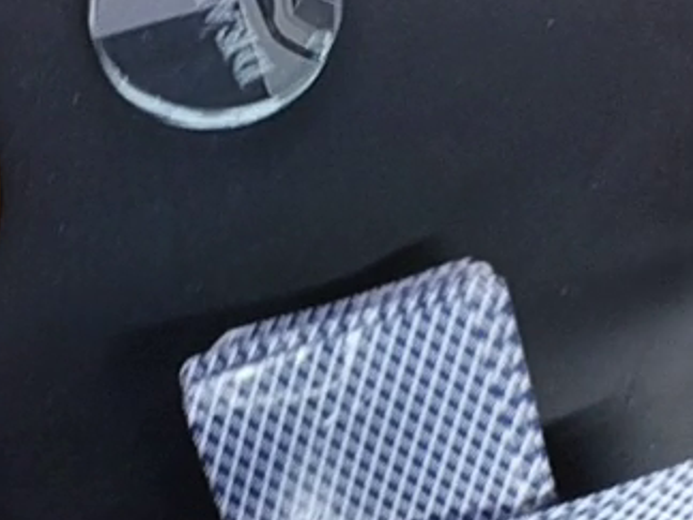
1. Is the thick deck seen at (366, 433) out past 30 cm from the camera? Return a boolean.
False
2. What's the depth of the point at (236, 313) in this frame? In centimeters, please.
The camera is 16.1 cm from the point at (236, 313).
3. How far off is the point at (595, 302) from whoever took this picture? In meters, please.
It's roughly 0.178 m from the lens.
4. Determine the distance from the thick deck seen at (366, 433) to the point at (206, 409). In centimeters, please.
It comes to 3.1 cm.
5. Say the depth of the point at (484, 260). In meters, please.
0.173 m.
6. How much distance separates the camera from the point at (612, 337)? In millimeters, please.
Approximately 177 mm.
